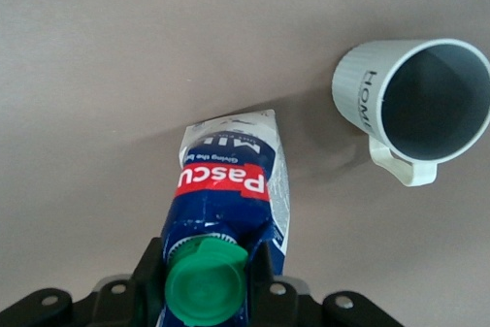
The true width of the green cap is 2.8 cm.
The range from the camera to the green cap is 13.4 cm.
